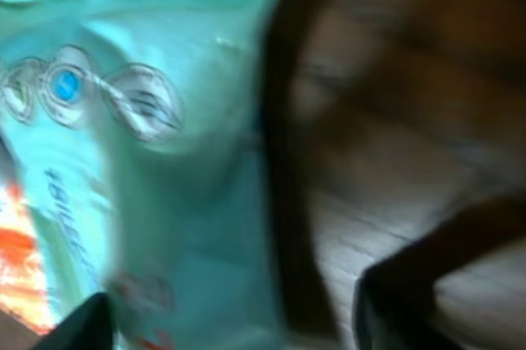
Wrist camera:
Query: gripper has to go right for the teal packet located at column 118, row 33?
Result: No
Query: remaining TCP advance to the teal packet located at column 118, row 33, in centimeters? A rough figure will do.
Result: 1 cm
